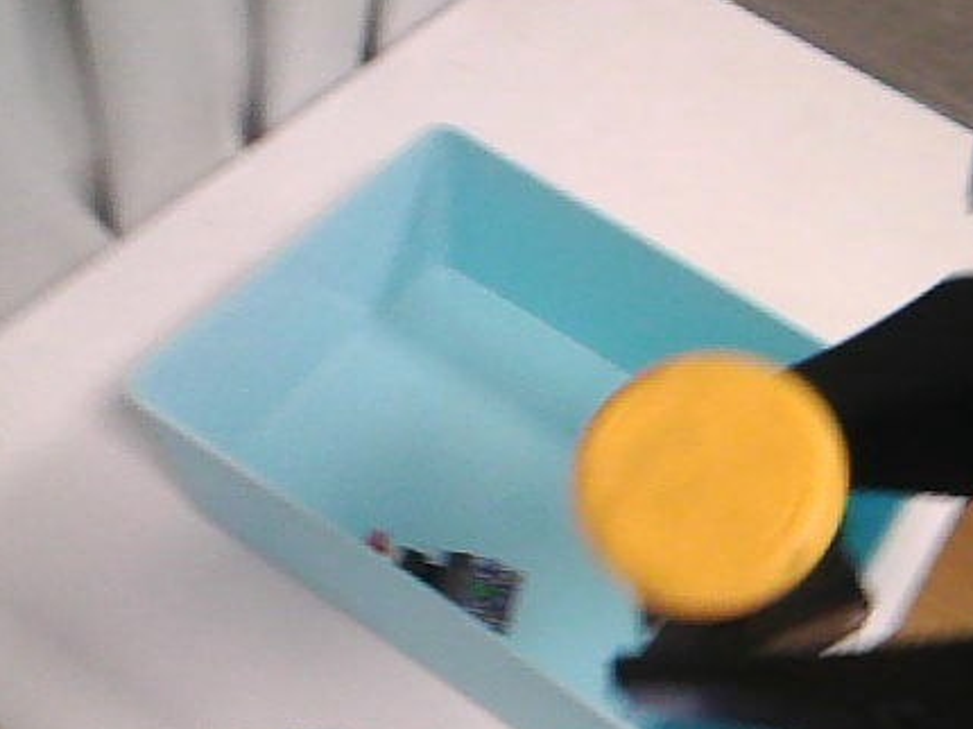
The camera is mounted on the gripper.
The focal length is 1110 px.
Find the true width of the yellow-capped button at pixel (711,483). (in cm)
It's about 3.7 centimetres across.
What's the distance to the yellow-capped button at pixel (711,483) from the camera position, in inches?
Looks like 6.0 inches.
